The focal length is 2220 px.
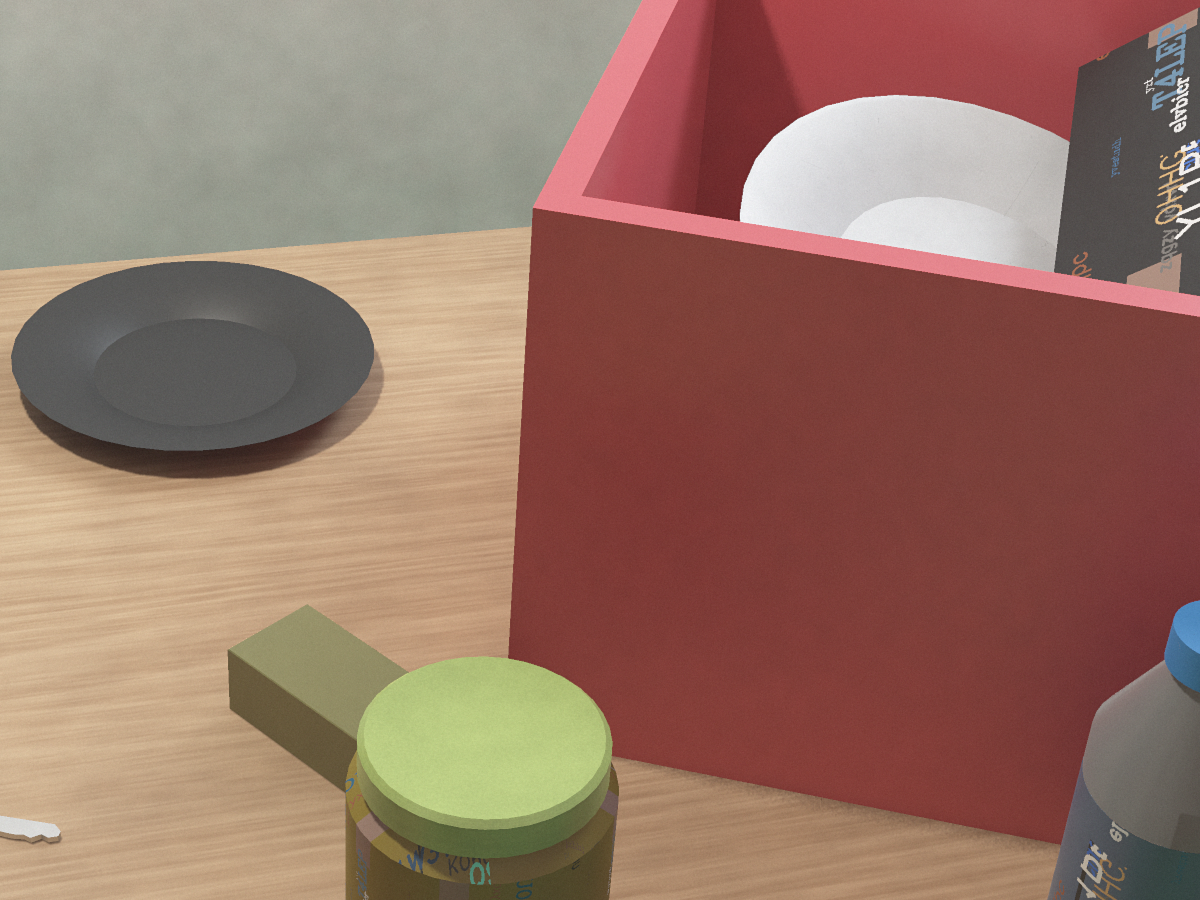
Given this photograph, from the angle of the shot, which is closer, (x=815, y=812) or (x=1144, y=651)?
(x=1144, y=651)

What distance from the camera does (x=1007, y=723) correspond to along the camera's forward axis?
76.8 cm

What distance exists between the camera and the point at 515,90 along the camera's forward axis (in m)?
1.332

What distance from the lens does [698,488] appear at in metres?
0.743

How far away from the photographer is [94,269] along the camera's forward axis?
3.541ft

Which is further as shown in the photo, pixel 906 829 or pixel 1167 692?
pixel 906 829

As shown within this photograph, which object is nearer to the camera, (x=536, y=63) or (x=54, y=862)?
(x=54, y=862)

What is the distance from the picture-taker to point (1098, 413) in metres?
0.694

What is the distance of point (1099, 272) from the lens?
0.810 metres

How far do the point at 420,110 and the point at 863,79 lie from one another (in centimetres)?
42.5

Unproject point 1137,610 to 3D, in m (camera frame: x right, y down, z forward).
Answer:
(0.177, 0.053, 0.731)

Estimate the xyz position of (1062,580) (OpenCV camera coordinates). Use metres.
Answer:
(0.152, 0.043, 0.731)

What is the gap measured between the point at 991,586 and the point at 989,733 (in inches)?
2.49

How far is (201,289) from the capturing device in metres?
1.049

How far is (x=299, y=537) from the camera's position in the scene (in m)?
0.913

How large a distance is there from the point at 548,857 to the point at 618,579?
16.0 centimetres

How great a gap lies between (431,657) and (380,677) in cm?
5.8
